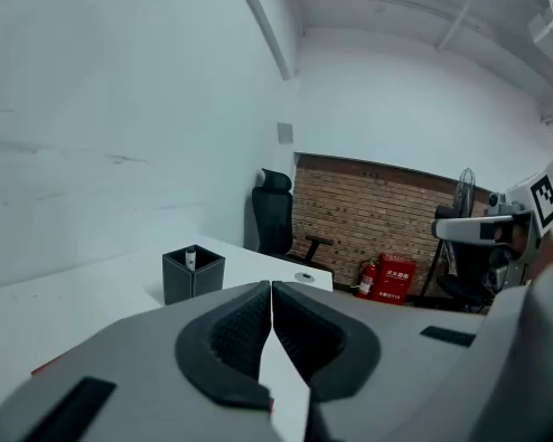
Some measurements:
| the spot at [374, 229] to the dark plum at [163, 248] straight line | Not found |
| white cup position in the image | Not found |
| pen holder visible | 1 |
